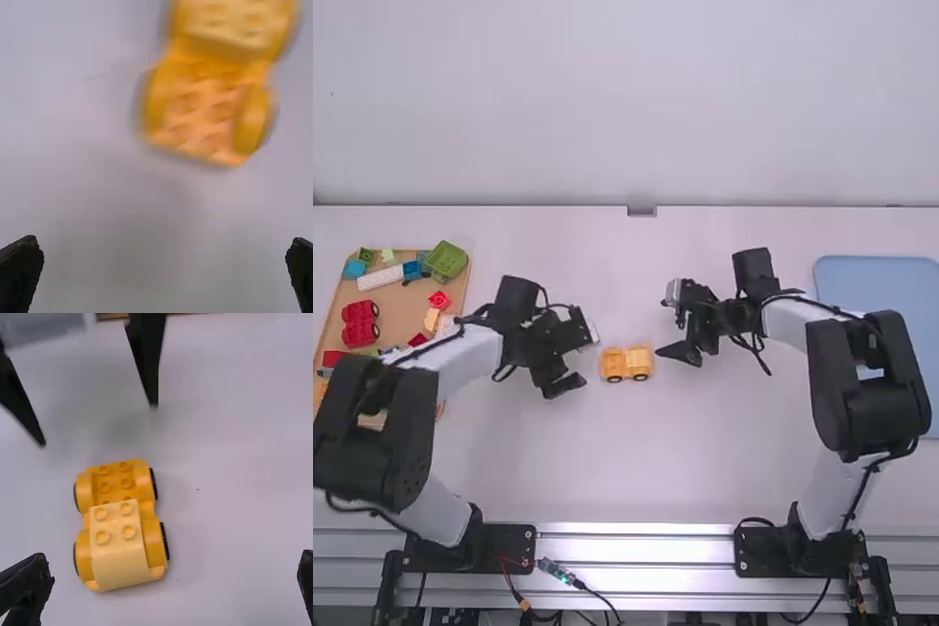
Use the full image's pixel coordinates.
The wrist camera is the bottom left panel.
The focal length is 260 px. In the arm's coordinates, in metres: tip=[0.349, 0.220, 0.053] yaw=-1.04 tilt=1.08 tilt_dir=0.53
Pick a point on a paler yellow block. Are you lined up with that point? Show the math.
Paler yellow block: at (119, 548)
Where the gripper would land if lowered straight down: (175, 605)
Offset right in the image ≈ -0.033 m
Offset up in the image ≈ 0.025 m
Image right, in the arm's axes = (cos(yaw), sin(yaw)) = (cos(-1.04), sin(-1.04)) = (0.506, -0.862)
Image up, in the arm's axes = (-sin(yaw), cos(yaw)) = (0.862, 0.506)
Move = offset right × image right + offset up × image up = -0.033 × (0.506, -0.862) + 0.025 × (0.862, 0.506) = (0.005, 0.041) m
New position = tip + move = (0.349, 0.220) + (0.005, 0.041) = (0.354, 0.261) m
Length of the move = √(0.005² + 0.041²) = 0.041 m
Lined up (within 0.02 m)? 0.041 ≥ 0.02, so no
